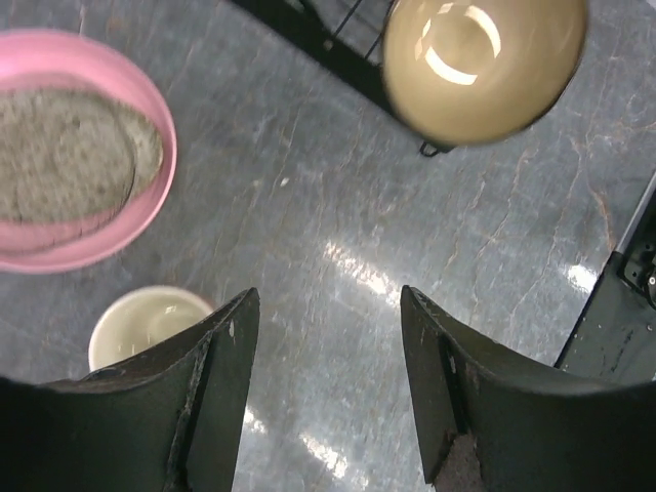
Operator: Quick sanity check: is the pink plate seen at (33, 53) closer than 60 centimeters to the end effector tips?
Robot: Yes.
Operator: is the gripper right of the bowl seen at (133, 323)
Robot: Yes.
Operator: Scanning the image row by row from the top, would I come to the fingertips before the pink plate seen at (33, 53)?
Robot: No.
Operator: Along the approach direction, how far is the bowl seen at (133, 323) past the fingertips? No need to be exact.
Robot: 6 centimeters.
